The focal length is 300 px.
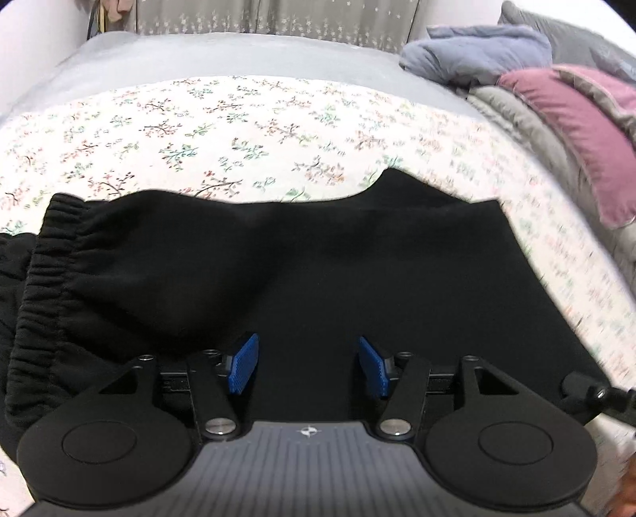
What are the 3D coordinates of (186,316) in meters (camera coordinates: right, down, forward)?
(-0.066, 0.024, 0.146)

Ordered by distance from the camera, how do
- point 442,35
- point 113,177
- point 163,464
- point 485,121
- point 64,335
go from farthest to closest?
point 442,35 > point 485,121 > point 113,177 > point 64,335 > point 163,464

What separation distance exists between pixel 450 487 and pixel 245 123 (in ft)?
1.25

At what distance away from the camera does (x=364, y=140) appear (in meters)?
0.35

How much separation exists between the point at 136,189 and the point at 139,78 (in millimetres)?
422

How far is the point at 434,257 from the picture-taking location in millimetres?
203

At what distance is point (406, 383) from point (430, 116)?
57.2cm

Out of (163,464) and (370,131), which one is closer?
(163,464)

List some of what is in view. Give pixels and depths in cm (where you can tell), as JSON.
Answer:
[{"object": "floral bed sheet", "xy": [239, 119], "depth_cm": 33.2}, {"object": "pink pillow", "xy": [576, 131]}, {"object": "blue-grey garment", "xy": [477, 52], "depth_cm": 65.4}]

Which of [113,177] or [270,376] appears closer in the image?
[270,376]

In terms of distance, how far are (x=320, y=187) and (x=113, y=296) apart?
20.0cm

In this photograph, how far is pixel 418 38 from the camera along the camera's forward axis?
163.1cm

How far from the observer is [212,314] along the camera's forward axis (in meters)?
0.15

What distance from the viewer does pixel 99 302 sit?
0.14 metres

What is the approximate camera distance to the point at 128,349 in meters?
0.13

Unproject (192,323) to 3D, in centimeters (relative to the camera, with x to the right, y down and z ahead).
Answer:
(-6.2, 2.7, 14.6)

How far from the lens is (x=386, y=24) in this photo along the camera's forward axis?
5.155 ft

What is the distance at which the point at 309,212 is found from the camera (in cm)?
20.0
